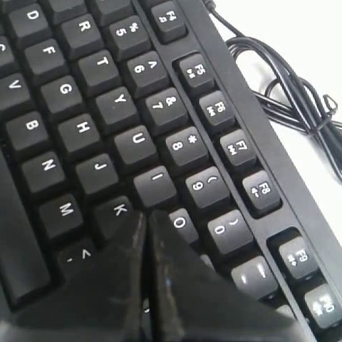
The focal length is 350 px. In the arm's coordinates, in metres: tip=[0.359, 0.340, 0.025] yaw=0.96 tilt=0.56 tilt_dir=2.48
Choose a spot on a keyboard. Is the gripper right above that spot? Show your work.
Keyboard: pixel (44, 107)
Where the gripper would land: (145, 252)
Gap right in the image ≈ -0.043 m
Gap up in the image ≈ 0.058 m
Image right, in the arm's axes = (cos(yaw), sin(yaw)) = (cos(0.96), sin(0.96)) = (0.574, 0.819)
Image up, in the arm's axes = (-sin(yaw), cos(yaw)) = (-0.819, 0.574)
Move = gap right × image right + gap up × image up = -0.043 × (0.574, 0.819) + 0.058 × (-0.819, 0.574) = (-0.072, -0.002) m
New position = tip + move = (0.359, 0.340) + (-0.072, -0.002) = (0.287, 0.338) m
Distance to move = √((-0.072)² + (-0.002)²) = 0.072 m
Lined up (within 0.02 m)? 0.072 ≥ 0.02, so no
